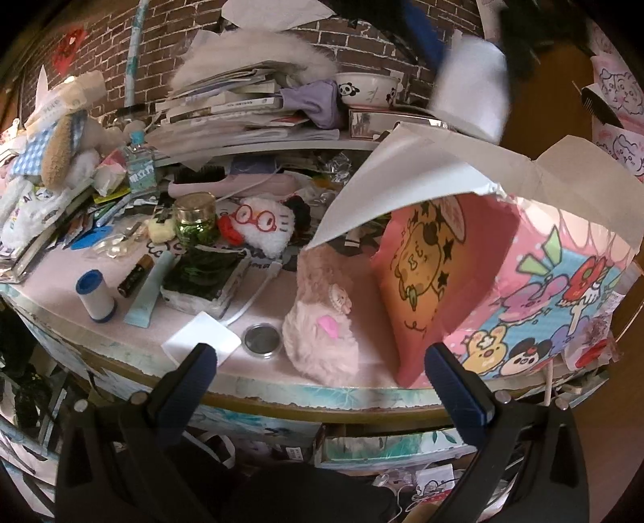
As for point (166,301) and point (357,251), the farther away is point (357,251).
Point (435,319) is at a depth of 11.6 centimeters.
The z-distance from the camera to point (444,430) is 14.0 centimeters.
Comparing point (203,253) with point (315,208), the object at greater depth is point (315,208).
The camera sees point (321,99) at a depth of 33.2 centimeters.
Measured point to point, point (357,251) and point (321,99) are 27.3 centimeters apart.
